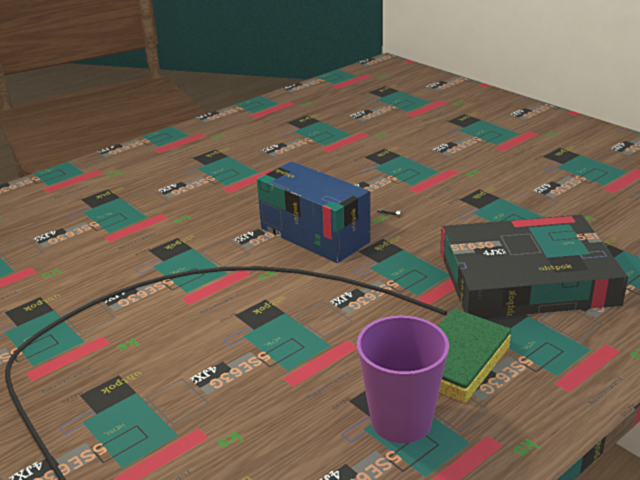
[request] What does the box located at [531, 266] measure across? [cm]
[reply] 18.6
[request] Straight-line distance, the sponge located at [470, 352] to the box located at [531, 266]? [cm]
[reply] 15.4
